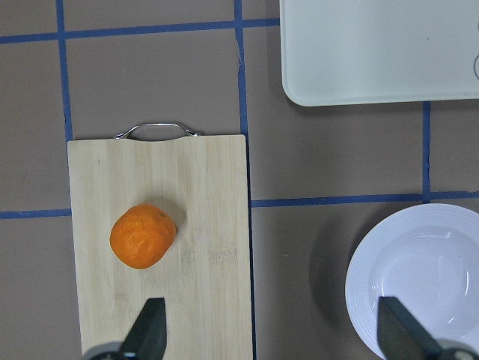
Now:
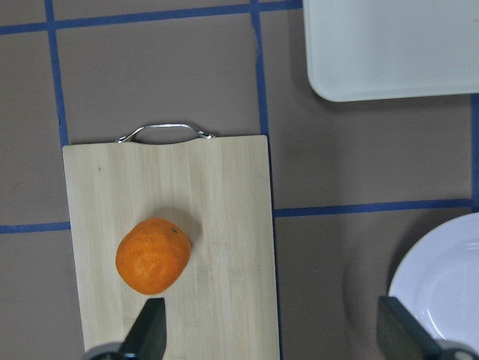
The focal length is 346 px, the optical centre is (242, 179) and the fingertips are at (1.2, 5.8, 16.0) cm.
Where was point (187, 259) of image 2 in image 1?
[172, 239]
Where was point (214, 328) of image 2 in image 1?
[194, 303]
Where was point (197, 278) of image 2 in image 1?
[181, 259]
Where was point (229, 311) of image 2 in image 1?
[207, 288]
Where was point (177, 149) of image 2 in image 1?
[167, 145]
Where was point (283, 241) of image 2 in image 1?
[257, 228]
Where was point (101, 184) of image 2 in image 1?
[100, 175]
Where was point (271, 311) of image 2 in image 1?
[245, 290]
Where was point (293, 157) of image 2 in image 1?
[267, 154]
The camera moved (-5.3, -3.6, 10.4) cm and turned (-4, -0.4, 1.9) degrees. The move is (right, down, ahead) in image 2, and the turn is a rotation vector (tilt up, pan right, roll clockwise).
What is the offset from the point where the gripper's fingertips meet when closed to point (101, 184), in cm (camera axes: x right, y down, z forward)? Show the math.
Same point in image 1: (100, 175)
Lens distortion: small
Without the rotation = (100, 175) rotated by (4, 0.4, -1.9) degrees = (102, 156)
Shift in y = 156 − 184 = -28 px
Pixels from centre = 156 − 179 = -23 px
Depth = (focal length × move down − pixels from centre × move ahead) / shift = (346 × (-3.6) − (-23) × 10.4) / (-28) = (-1245.6 − (-239.2)) / (-28) = -1006.4 / (-28) = 35.9 cm
Right of the camera = (x − centre x) × depth / focal length = (101 − 242) × 35.9 / 346 = -14.6 cm
Down from the camera = (y − centre y) × depth / focal length = (184 − 179) × 35.9 / 346 = 0.5 cm
From the fingertips = (right, down, depth) − fingertips = (-14.6, 0.5, 35.9) − (1.2, 5.8, 16.0) = (-15.8, -5.3, 19.9) cm
Between the fingers? no
